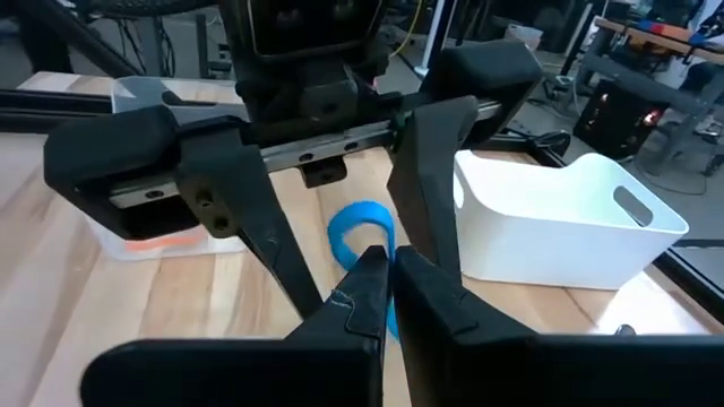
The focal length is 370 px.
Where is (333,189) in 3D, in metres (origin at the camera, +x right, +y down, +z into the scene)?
(-0.031, -0.013, 0.417)

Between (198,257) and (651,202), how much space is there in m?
0.42

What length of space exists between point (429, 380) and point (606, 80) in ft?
11.80

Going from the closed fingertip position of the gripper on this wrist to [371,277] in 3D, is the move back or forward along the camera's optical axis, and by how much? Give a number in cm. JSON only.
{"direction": "back", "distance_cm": 2.8}

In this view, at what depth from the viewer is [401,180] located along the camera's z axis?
0.16 meters

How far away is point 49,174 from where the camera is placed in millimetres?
110

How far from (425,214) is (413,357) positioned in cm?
6.6

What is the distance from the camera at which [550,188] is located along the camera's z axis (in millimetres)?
428

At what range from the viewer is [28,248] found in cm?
28.4

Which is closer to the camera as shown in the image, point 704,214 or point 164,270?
point 164,270

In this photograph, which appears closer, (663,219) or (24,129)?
(663,219)

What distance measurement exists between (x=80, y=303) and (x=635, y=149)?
11.344ft

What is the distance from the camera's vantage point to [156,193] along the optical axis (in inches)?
5.55

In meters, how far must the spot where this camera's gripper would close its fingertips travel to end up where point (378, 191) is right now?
0.32

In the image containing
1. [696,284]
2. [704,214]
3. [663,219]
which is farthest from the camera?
[704,214]

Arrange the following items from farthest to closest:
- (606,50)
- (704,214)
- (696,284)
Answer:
(606,50) > (704,214) > (696,284)

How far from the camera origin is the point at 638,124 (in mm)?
2665

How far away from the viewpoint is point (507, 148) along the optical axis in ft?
1.89

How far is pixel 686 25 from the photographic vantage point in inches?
114.83

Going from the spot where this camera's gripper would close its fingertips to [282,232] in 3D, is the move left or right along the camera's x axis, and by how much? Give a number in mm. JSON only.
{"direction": "left", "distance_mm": 38}

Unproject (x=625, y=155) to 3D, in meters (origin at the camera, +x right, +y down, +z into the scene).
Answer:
(2.037, -0.348, 2.816)

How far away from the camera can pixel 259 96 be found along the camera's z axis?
142mm

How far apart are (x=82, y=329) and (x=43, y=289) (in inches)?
1.95

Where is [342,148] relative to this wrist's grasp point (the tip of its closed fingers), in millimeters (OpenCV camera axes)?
(-19, -41, 50)

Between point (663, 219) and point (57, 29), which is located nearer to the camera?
point (663, 219)

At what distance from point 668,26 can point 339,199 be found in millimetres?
3687

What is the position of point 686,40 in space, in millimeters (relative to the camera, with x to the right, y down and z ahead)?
(2395, -1181, 2689)
